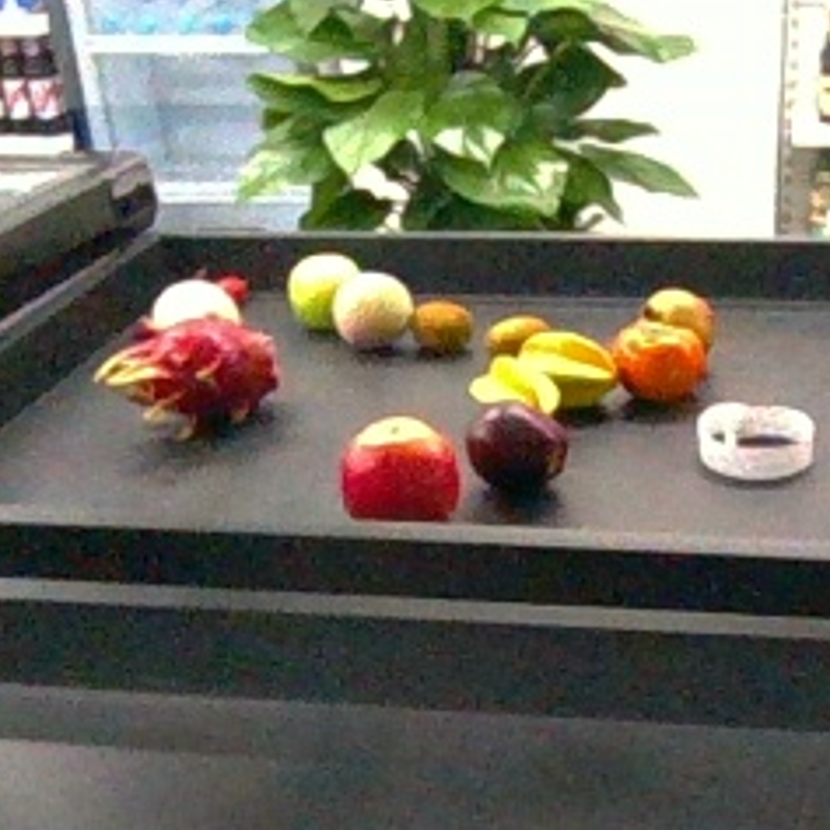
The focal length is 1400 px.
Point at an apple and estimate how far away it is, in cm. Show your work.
Pixel: (400, 471)
Endpoints: (341, 469), (457, 469)
Apparent size = 457 - 341 = 116 px
Physical size ≈ 8.9 cm
Depth = focal length * physical size / apparent size = 1400 * 8.9 / 116 = 107.4 cm
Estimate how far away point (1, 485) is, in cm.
118.6
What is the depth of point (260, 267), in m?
1.606
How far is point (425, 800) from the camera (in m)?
0.822
